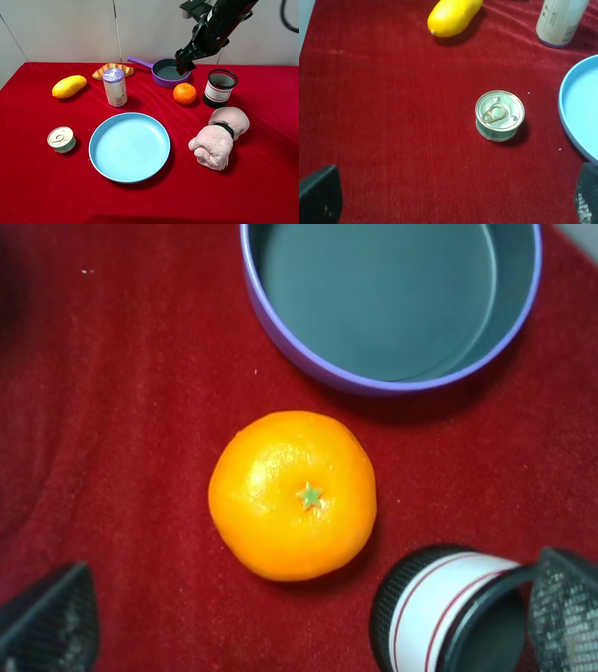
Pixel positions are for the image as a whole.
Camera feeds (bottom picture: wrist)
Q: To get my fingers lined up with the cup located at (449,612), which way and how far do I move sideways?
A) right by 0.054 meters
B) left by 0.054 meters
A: A)
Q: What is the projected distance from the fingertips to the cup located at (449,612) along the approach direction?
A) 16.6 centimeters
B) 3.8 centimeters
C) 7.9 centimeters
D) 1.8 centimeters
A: C)
